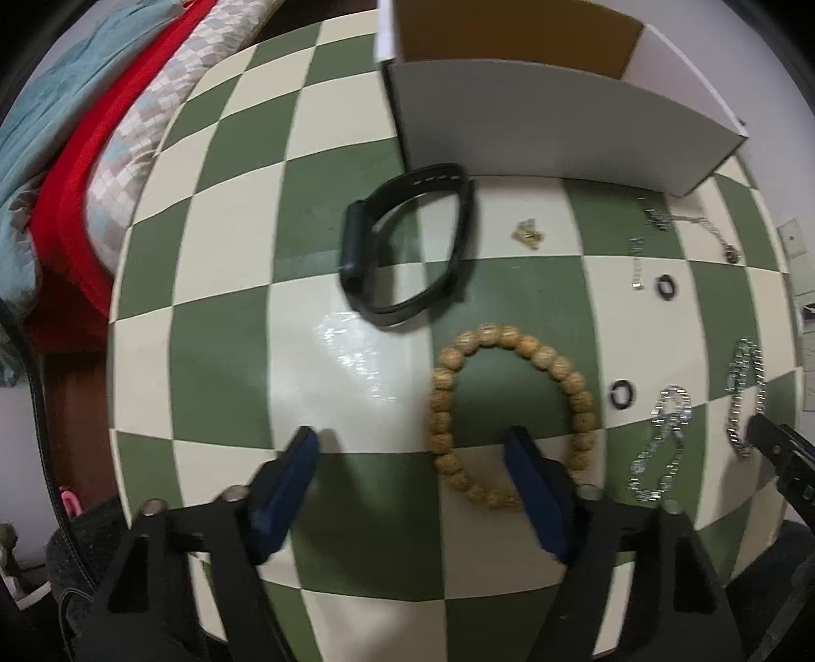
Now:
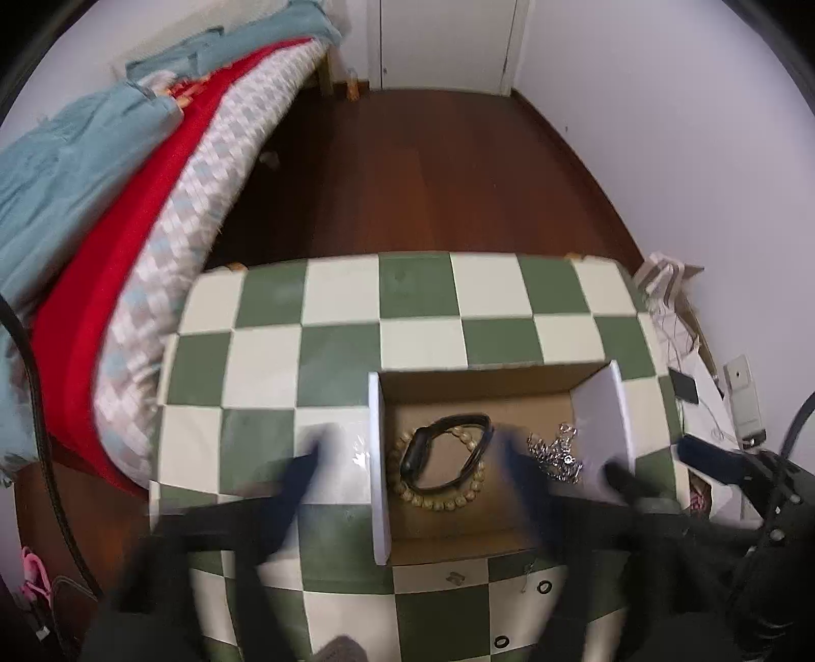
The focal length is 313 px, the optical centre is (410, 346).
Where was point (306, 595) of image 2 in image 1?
[275, 292]
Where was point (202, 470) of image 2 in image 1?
[183, 182]
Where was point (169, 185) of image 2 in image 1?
[182, 37]
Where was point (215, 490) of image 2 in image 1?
[191, 193]
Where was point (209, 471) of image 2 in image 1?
[189, 179]
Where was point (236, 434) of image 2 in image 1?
[230, 131]
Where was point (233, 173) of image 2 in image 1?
[246, 21]
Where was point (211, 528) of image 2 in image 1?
on the gripper
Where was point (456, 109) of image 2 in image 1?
out of view
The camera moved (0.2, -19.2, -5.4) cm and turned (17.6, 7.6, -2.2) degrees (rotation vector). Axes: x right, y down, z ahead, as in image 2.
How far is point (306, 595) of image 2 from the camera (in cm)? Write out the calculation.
Same point in image 1: (275, 292)
Lens distortion: too large to triangulate
Estimated depth ≈ 18.7 cm
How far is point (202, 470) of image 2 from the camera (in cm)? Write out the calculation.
Same point in image 1: (183, 182)
Lens distortion: too large to triangulate
Estimated depth ≈ 22.5 cm
